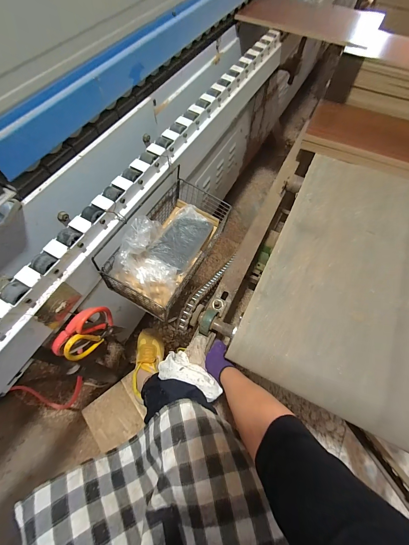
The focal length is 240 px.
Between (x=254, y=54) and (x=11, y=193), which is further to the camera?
(x=254, y=54)

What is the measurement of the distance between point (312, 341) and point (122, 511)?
17.62 inches

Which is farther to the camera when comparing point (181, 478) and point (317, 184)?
point (317, 184)

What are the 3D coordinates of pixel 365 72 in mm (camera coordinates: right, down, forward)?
(544, -675, 825)

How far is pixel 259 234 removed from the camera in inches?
28.45

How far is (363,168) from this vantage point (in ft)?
2.490

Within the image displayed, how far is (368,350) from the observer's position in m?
0.492

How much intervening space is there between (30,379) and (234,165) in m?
1.452

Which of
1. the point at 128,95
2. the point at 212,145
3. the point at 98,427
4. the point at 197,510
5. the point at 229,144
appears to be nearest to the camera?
the point at 197,510

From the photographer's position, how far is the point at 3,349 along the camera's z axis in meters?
0.314

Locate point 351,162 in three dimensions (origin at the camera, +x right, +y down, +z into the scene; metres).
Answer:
(0.464, -0.348, 0.772)

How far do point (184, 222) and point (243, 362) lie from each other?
1.057 ft

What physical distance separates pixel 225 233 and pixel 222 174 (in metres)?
0.388

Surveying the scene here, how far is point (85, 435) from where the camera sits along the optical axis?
999mm

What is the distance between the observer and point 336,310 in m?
0.542

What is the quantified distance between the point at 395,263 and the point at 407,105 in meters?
0.651

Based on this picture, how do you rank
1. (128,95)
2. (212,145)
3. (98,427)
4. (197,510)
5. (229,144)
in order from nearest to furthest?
(197,510) → (128,95) → (98,427) → (212,145) → (229,144)

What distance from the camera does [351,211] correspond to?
0.687m

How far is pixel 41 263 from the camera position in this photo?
1.077 feet

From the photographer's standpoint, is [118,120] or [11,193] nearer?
[11,193]

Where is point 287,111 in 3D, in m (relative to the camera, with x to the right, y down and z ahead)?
(0.704, -1.368, 2.070)

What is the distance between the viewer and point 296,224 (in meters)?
0.651

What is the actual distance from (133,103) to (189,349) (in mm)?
560
